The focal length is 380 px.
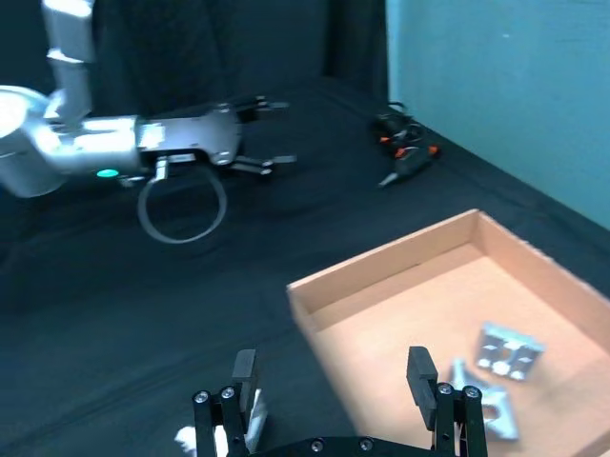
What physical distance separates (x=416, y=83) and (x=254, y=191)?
2.311 feet

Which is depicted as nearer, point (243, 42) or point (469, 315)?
point (469, 315)

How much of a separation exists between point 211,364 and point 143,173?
202 mm

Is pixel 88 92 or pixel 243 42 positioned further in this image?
pixel 243 42

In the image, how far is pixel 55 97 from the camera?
0.307 metres

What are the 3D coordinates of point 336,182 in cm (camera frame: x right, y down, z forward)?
(4.3, -6.2, 49.1)

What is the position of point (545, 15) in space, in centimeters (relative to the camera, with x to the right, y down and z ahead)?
(40.8, -36.2, 62.9)

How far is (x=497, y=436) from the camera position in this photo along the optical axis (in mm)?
243

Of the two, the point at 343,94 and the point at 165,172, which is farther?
the point at 343,94

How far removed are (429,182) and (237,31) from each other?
23.55 inches

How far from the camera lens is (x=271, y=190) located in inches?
19.19

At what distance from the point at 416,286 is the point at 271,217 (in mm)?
186

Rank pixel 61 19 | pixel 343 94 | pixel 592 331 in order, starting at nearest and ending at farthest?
pixel 61 19 < pixel 592 331 < pixel 343 94

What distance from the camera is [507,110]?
2.490 ft

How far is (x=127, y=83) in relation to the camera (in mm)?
770

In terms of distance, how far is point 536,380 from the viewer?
269 millimetres

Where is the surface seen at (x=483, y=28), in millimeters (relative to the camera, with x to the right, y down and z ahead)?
(361, -406, 748)

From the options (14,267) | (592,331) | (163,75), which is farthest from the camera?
(163,75)

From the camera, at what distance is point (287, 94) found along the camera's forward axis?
2.448 ft

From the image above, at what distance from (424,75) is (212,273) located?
0.824m

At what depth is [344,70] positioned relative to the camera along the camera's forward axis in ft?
3.143

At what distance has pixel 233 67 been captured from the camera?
853 mm

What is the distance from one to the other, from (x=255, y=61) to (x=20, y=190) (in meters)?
0.633
